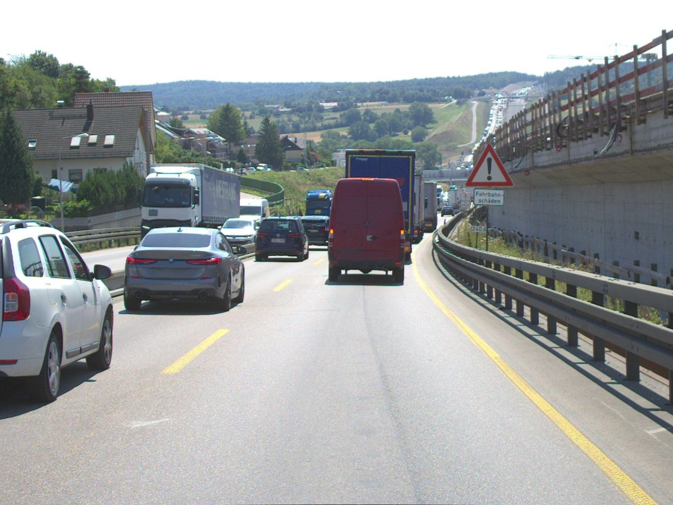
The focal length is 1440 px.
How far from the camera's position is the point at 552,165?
165ft

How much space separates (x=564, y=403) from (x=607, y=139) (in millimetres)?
25900

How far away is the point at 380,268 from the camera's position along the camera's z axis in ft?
122

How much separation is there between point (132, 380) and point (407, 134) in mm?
39408

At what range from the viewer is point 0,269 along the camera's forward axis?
11.0m

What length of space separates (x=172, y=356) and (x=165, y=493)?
27.4 ft

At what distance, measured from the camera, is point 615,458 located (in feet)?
31.1

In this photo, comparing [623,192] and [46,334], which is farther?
[623,192]

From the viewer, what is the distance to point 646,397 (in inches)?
514

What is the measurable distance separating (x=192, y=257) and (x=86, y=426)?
12.8 metres

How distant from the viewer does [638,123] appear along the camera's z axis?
32689mm

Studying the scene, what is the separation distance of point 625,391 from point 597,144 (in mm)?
26551

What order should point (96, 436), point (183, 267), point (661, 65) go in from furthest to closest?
point (661, 65), point (183, 267), point (96, 436)

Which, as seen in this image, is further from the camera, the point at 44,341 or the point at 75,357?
the point at 75,357

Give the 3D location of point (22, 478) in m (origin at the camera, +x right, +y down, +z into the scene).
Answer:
(-1.86, 1.33, 8.54)

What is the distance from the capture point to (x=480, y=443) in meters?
10.1

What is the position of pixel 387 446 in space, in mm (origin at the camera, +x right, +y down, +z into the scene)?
(350, 1314, 9823)

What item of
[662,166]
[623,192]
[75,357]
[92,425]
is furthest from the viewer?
[623,192]

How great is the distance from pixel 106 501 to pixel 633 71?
2656 cm

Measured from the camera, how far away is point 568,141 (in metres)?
44.0

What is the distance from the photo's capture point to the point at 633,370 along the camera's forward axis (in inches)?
600

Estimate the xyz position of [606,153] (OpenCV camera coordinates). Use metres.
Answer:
(7.07, -2.56, 37.66)

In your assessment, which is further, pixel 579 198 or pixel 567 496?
pixel 579 198
